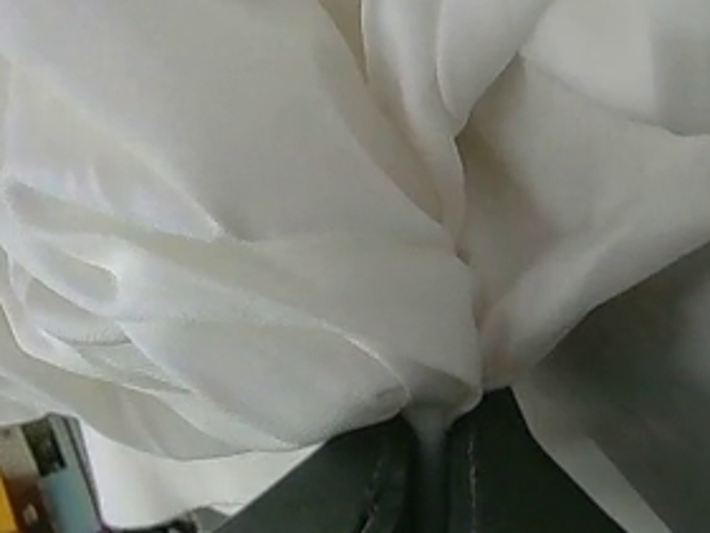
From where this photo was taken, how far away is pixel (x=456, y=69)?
Approx. 96 millimeters.
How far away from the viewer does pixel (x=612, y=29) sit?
Approx. 83 millimeters.
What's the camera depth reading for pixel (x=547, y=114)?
Approx. 99 millimeters.
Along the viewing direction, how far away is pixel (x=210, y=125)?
Approx. 96 millimeters.
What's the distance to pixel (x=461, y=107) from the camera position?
Approx. 100 millimeters.
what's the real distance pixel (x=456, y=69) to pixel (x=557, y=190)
Approx. 17 millimeters.
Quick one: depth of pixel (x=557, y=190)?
Approx. 103 millimeters.
